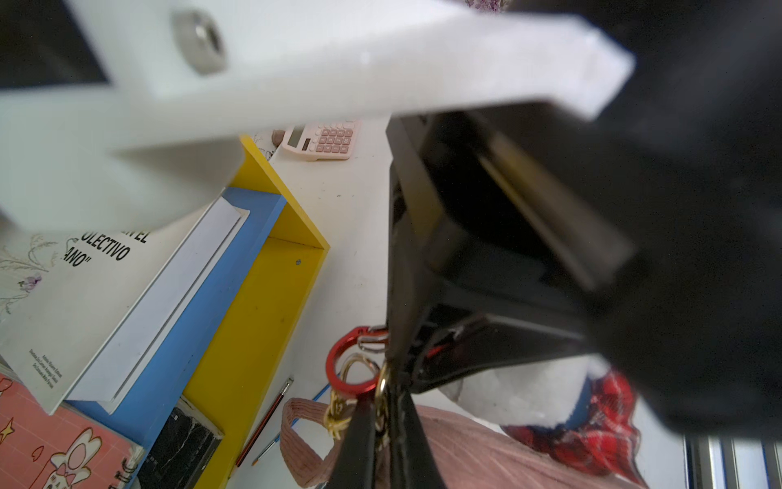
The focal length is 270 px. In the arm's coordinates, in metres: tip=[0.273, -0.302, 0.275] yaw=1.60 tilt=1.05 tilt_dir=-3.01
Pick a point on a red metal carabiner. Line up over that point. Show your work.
Red metal carabiner: at (351, 391)
Going straight down, the gripper lands at: (386, 396)
Error right in the image: about -0.010 m
Error up in the image: about 0.000 m
Image right, in the arm's axes = (cos(yaw), sin(yaw)) = (cos(1.60), sin(1.60)) = (-0.029, 1.000)
Image up, in the arm's axes = (-sin(yaw), cos(yaw)) = (-1.000, -0.029)
Move = error right * image right + error up * image up = -0.010 * (-0.029, 1.000) + 0.000 * (-1.000, -0.029) = (0.000, -0.010) m
New position = tip + move = (0.273, -0.302) + (0.000, -0.010) = (0.273, -0.312) m
Length of the move = sqrt(0.000^2 + (-0.010)^2) = 0.010 m
Lined up before moving (within 0.02 m)? 0.010 < 0.02, so yes
